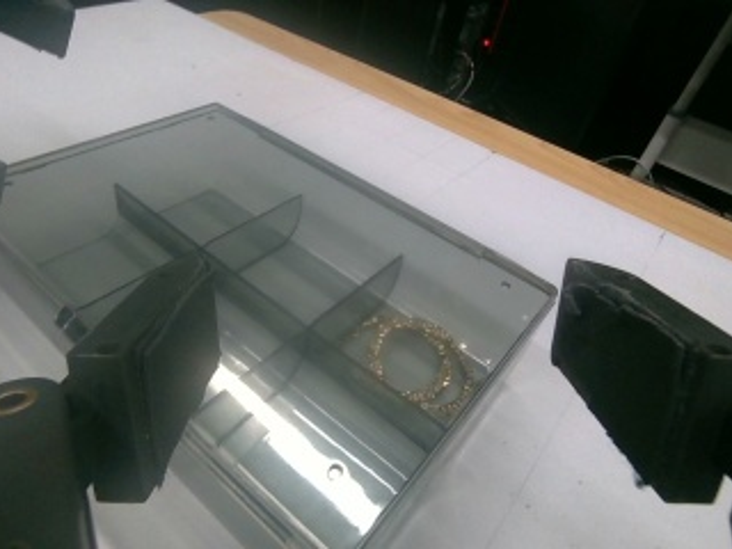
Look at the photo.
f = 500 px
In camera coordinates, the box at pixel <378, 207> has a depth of 8.2 inches.
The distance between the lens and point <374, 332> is 8.2 inches.
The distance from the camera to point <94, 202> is 8.5 inches.
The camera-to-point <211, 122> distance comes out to 9.5 inches.
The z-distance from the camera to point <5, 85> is 12.7 inches.
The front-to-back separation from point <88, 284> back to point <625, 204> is 6.5 inches.
